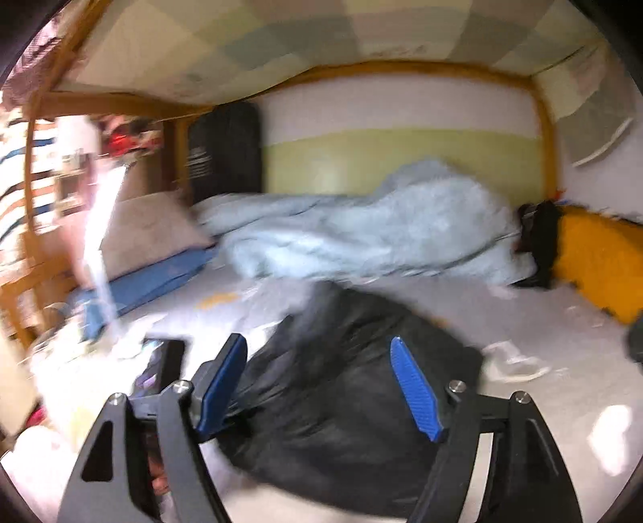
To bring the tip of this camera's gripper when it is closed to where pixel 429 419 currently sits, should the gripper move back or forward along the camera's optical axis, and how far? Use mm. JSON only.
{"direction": "back", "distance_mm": 64}

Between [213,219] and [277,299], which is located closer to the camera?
[277,299]

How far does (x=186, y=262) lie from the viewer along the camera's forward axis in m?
0.93

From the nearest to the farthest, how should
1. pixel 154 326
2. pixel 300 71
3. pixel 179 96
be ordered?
pixel 154 326
pixel 179 96
pixel 300 71

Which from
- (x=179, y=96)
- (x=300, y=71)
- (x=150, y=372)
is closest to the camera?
(x=150, y=372)

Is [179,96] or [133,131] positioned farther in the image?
[133,131]

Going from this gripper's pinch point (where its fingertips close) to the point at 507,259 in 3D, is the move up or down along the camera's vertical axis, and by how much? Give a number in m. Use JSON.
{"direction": "up", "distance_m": 0.076}

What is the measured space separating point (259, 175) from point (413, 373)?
126.0cm

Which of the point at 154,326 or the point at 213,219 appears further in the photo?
the point at 213,219

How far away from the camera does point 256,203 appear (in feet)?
3.19

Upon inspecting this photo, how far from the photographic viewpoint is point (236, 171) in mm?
1167

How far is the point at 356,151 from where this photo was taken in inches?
40.78

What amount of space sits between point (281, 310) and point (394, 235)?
42.9 cm

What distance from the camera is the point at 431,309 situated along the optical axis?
1.838 ft

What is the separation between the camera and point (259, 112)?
1080 mm

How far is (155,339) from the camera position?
20.4 centimetres

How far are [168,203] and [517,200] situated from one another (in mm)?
1652

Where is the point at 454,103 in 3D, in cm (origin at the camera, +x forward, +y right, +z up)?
(82.3, 63.0, 78.9)

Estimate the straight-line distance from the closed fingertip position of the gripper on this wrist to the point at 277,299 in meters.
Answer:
0.60

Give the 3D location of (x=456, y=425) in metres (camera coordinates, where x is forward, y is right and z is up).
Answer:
(0.052, 0.039, -0.044)

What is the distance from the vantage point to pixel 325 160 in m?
1.09

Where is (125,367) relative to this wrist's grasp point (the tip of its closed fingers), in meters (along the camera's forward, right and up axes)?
(0.265, -0.439, -0.177)

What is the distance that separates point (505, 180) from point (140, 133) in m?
2.21

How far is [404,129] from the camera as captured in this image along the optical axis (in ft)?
3.09

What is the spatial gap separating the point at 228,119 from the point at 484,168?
1.32m

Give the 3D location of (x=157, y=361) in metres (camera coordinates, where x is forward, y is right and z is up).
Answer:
(0.177, -0.147, -0.080)

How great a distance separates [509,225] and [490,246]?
0.12 m
